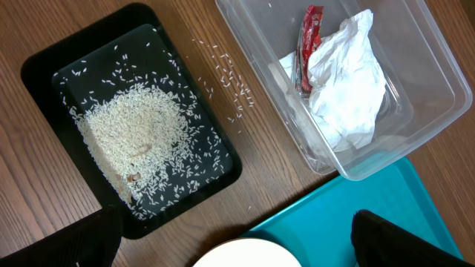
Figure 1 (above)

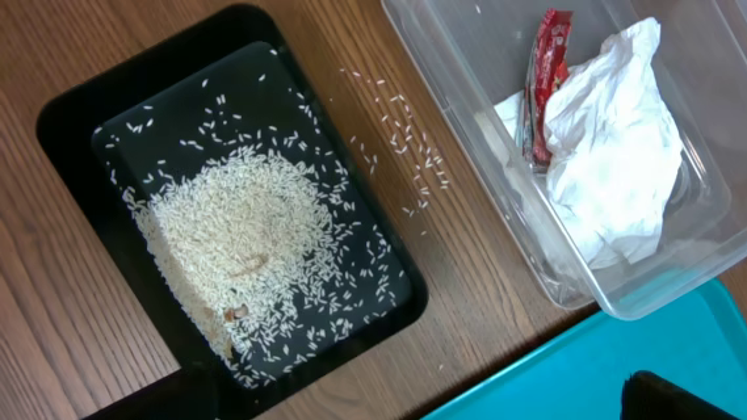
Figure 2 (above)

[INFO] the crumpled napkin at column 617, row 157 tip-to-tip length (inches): 6.5
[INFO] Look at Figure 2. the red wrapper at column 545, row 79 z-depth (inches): 13.4
